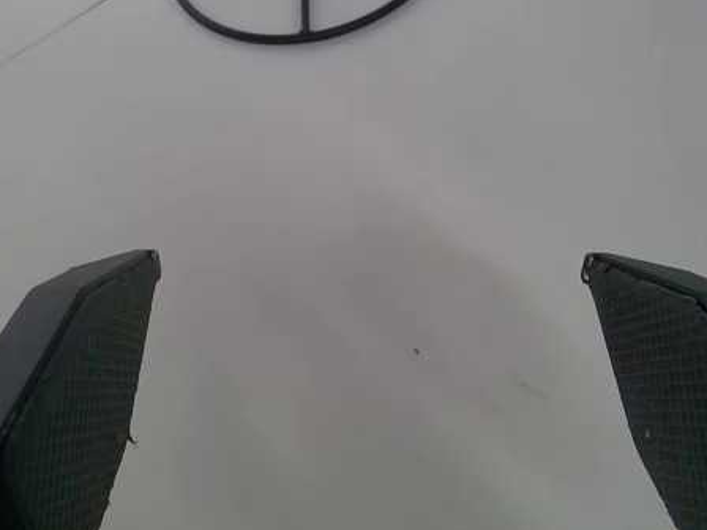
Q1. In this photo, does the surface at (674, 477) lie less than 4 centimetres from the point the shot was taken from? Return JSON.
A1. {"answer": false}

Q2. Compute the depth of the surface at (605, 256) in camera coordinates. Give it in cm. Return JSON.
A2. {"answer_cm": 9.7}

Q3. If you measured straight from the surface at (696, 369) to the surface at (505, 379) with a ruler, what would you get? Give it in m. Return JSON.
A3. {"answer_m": 0.088}

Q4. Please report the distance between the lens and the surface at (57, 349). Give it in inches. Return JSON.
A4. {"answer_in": 2.5}

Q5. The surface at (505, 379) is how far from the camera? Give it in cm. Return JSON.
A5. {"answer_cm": 16.3}

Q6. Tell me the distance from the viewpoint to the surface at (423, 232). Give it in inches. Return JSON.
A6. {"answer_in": 7.5}

